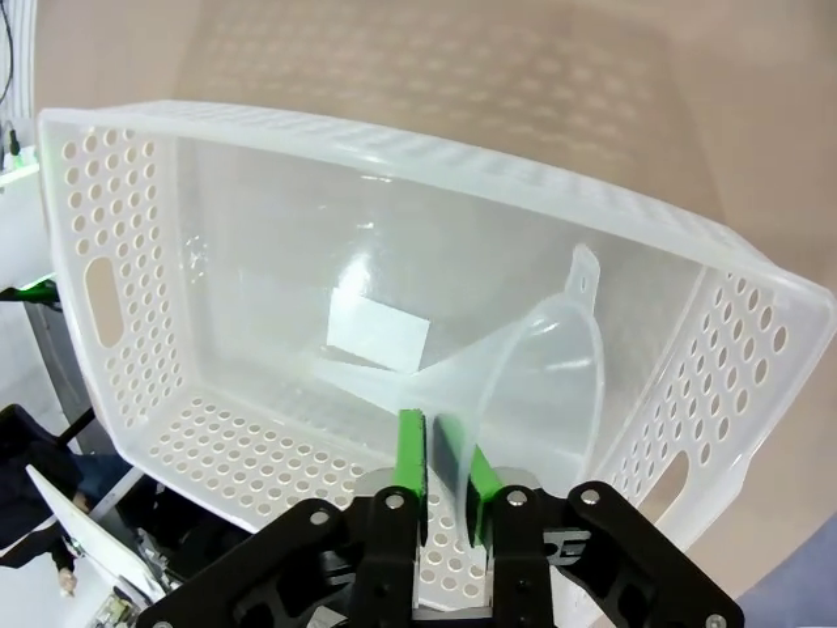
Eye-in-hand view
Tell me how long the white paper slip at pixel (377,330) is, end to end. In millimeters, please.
51mm

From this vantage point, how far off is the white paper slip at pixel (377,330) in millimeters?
232mm

